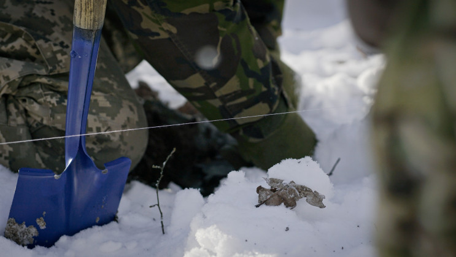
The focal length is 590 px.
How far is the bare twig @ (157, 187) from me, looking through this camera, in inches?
33.4 in
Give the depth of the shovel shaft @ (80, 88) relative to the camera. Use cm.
86.3 cm
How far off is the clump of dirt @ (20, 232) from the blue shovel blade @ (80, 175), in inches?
4.6 in
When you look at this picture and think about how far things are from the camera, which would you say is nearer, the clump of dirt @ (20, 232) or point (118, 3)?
The clump of dirt @ (20, 232)
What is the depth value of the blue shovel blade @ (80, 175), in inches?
34.3 in
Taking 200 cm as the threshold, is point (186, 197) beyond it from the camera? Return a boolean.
False
